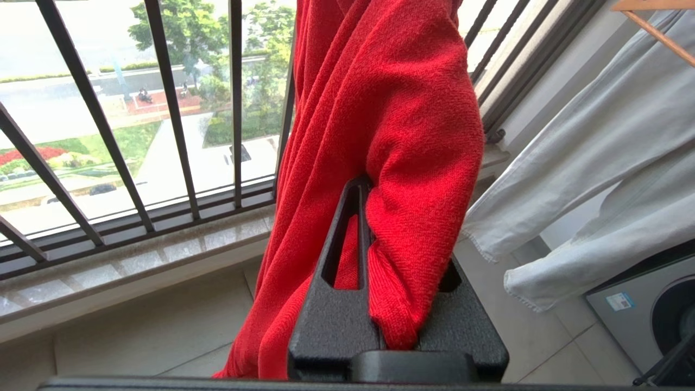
Report the depth value at the surface at (x=241, y=312). Maybe 1.23 m.
